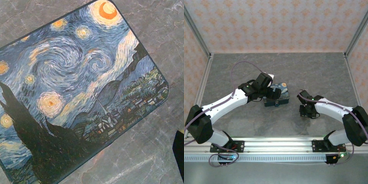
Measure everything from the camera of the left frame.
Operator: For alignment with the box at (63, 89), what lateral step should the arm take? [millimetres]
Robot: 18 millimetres left
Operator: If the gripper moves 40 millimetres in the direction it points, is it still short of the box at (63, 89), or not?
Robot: yes
